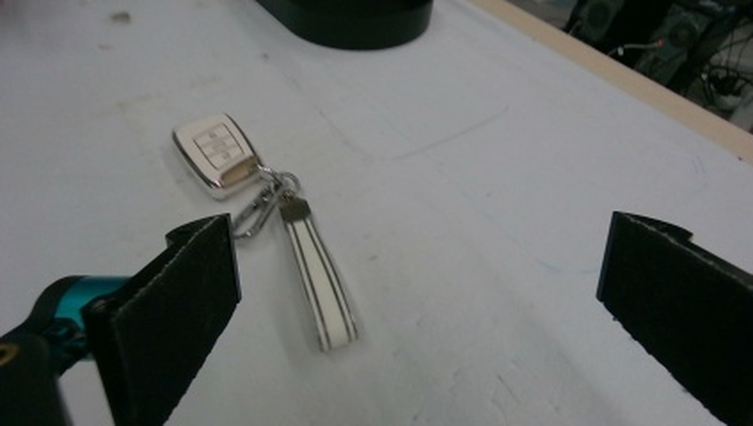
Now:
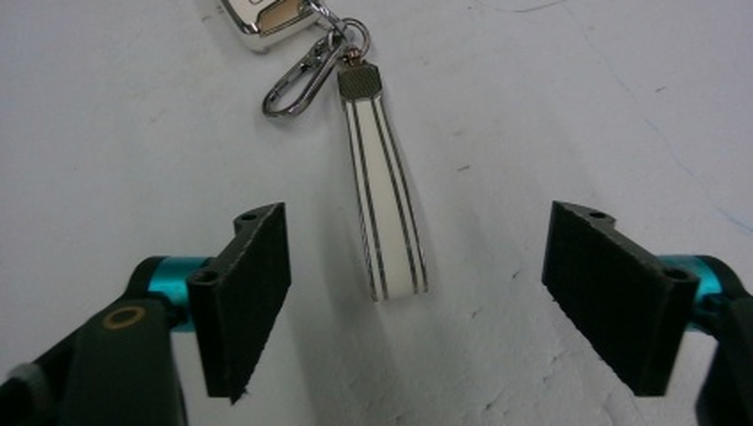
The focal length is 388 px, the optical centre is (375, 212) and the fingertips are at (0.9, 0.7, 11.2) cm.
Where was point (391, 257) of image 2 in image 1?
[330, 318]
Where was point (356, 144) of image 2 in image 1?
[297, 249]
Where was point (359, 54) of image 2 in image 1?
[293, 193]
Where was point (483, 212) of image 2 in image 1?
[391, 284]
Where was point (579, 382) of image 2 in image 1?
[473, 387]
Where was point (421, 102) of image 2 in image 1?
[339, 219]
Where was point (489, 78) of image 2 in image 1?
[382, 200]
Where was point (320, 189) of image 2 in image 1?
[273, 285]
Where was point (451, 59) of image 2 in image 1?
[355, 191]
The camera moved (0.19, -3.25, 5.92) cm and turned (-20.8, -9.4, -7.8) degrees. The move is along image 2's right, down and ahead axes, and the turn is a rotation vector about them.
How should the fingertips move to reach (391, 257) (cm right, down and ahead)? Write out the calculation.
Match in image 1: (330, 318)
Lens distortion: small
With the camera's turn undone = (330, 318) rotated by (20.8, 9.4, 7.8) degrees = (391, 172)
Disparity in y = 172 - 257 = -85 px
Pixels from centre = 172 - 212 = -40 px
Depth = (focal length * move down - pixels from centre * move ahead) / disparity = (388 * (-3.25) - (-40) * 5.92) / (-85) = (-1261 - (-236.8)) / (-85) = -1024.2 / (-85) = 12.0 cm
Right of the camera = (x - centre x) * depth / focal length = (391 - 375) * 12.0 / 388 = 0.5 cm
Down from the camera = (y - centre y) * depth / focal length = (257 - 212) * 12.0 / 388 = 1.4 cm
Offset = (right, down, depth) - fingertips = (0.5, 1.4, 12.0) - (0.9, 0.7, 11.2) = (-0.4, 0.7, 0.8) cm
Between the fingers? maybe
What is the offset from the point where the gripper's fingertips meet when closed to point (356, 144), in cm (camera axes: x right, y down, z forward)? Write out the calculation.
Match in image 1: (297, 249)
Lens distortion: small
With the camera's turn undone = (297, 249) rotated by (20.8, 9.4, 7.8) degrees = (366, 99)
Disparity in y = 99 - 144 = -45 px
Pixels from centre = 99 - 212 = -113 px
Depth = (focal length * move down - pixels from centre * move ahead) / disparity = (388 * (-3.25) - (-113) * 5.92) / (-45) = (-1261 - (-668.96)) / (-45) = -592.04 / (-45) = 13.2 cm
Right of the camera = (x - centre x) * depth / focal length = (356 - 375) * 13.2 / 388 = -0.6 cm
Down from the camera = (y - centre y) * depth / focal length = (144 - 212) * 13.2 / 388 = -2.3 cm
Offset = (right, down, depth) - fingertips = (-0.6, -2.3, 13.2) - (0.9, 0.7, 11.2) = (-1.5, -3.0, 2.0) cm
Between the fingers? no
